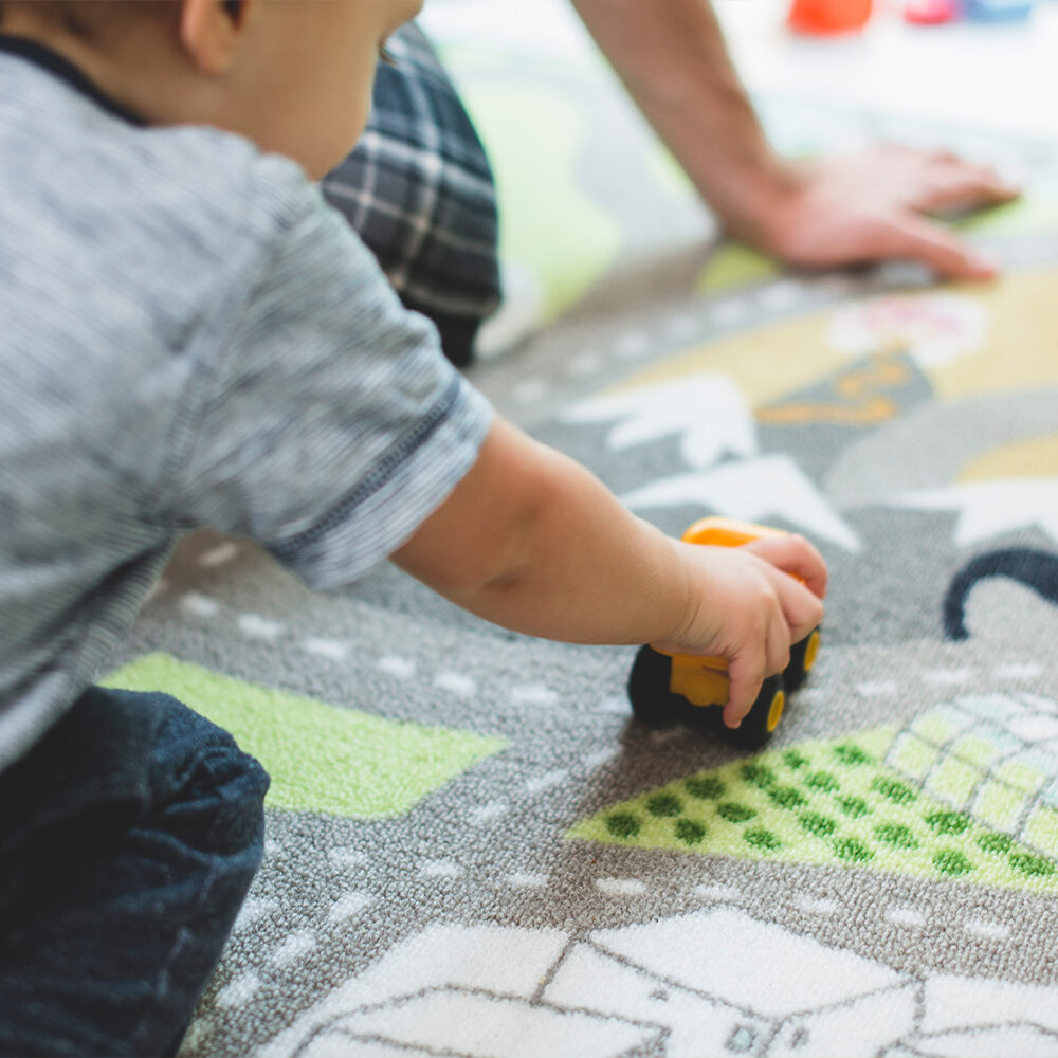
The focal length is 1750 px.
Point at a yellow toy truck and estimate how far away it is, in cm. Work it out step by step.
Location: (709, 674)
Edges: (700, 729), (747, 522)
Size in pixels = √((747 - 700)² + (729 - 522)²) = 212 px
Actual size ≈ 8.0 cm
Distance from the camera = focal length × actual size / size in pixels = 1750 × 8.0 / 212 = 66.0 cm
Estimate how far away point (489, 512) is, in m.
0.543
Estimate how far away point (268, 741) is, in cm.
67.1
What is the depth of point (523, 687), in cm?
69.2
